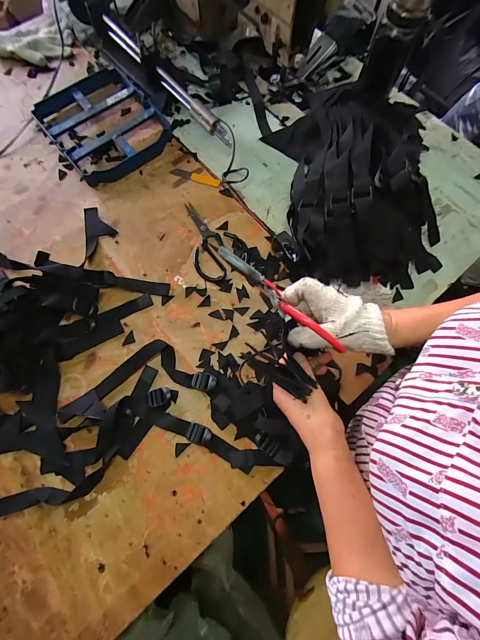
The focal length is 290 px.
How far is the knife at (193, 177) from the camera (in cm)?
64.3
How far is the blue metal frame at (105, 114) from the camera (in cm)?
65.0
